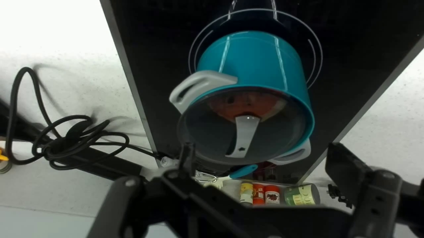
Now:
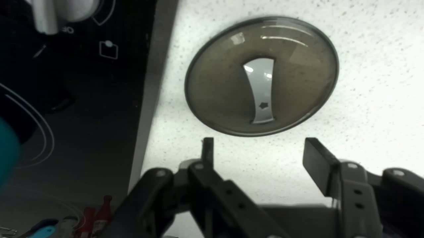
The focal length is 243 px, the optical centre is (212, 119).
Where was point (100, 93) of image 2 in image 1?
[390, 27]
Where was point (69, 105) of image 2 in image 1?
[353, 44]
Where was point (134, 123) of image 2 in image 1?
[401, 55]
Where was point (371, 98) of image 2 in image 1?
out of view
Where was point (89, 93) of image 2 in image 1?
[380, 29]
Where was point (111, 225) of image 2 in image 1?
on the gripper
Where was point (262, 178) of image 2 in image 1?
out of view
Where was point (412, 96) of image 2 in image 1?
out of view
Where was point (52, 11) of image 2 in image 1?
out of view
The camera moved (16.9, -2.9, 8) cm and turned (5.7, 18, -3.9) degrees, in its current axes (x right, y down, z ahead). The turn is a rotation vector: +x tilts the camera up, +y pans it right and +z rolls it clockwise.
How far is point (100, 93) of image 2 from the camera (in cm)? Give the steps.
In image 1: (390, 27)
Lens distortion: small
With the camera's turn undone = (390, 27) rotated by (-5.7, -18, 3.9) degrees = (293, 73)
Shift in x = 293 - 100 = 193 px
Pixels from centre = 293 - 212 = 81 px
Depth = (focal length × move right - pixels from centre × move ahead) / shift = (243 × 16.9 - 81 × 8) / 193 = (4106.7 - 648) / 193 = 3458.7 / 193 = 17.9 cm
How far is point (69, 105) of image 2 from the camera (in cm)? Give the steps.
In image 1: (353, 44)
Lens distortion: small
With the camera's turn undone = (353, 44) rotated by (-5.7, -18, 3.9) degrees = (266, 83)
Shift in x = 266 - 69 = 197 px
Pixels from centre = 266 - 212 = 54 px
Depth = (focal length × move right - pixels from centre × move ahead) / shift = (243 × 16.9 - 54 × 8) / 197 = (4106.7 - 432) / 197 = 3674.7 / 197 = 18.7 cm
